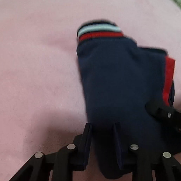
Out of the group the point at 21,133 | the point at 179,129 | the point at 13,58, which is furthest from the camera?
the point at 13,58

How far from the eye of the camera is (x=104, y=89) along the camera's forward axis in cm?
13.1

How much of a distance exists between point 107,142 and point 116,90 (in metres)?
0.064

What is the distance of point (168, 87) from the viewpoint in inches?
5.51

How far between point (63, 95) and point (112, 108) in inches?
2.71

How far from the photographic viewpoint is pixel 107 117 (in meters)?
0.121

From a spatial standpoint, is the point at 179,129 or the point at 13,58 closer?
the point at 179,129

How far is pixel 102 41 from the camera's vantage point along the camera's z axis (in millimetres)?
146

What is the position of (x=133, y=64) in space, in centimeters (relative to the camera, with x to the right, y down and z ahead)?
(6.1, -3.8, 14.3)

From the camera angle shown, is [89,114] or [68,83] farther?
[68,83]

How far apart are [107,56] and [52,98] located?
3.70 inches

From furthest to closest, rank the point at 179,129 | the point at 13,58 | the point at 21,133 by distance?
the point at 13,58 → the point at 21,133 → the point at 179,129

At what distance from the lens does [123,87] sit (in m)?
0.131

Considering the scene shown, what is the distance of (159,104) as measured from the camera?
0.390 feet

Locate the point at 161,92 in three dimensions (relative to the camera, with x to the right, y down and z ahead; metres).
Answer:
(0.107, 0.001, 0.140)

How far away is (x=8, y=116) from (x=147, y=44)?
28.5 cm

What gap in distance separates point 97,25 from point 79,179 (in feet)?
0.787

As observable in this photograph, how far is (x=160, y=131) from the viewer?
119 mm

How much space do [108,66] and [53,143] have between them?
0.411 feet

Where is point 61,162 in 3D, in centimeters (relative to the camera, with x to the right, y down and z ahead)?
(-2.0, 4.6, 5.7)

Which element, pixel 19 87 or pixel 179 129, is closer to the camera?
pixel 179 129

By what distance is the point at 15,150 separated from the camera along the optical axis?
116 millimetres

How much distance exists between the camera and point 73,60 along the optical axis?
0.534ft
